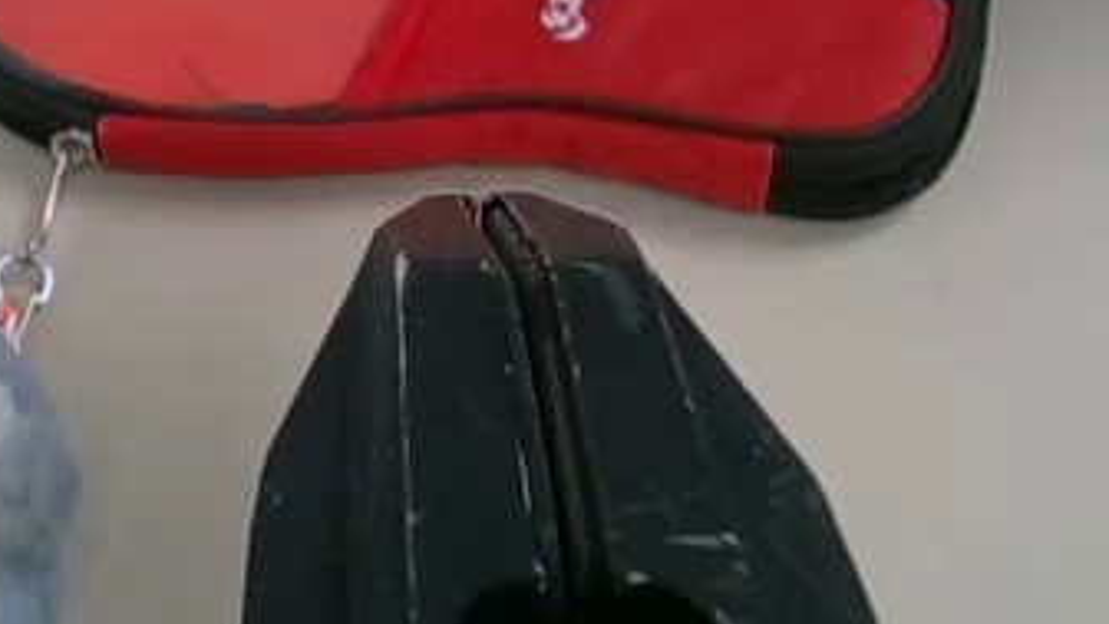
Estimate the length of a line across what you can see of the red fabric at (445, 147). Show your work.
Actual size: about 14.3 cm
Endpoints: (100, 125), (769, 168)
Size in pixels = sqrt((769 - 100)^2 + (168 - 125)^2) = 670 px
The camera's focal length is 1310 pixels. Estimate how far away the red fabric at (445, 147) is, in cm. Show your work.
Depth = focal length * actual size / size in pixels = 1310 * 14.3 / 670 = 28.0 cm
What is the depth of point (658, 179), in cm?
27.9
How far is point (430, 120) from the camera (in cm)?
28.4
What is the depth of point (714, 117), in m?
0.27
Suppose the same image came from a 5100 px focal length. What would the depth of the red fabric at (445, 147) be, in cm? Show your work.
Depth = focal length * actual size / size in pixels = 5100 * 14.3 / 670 = 108.9 cm
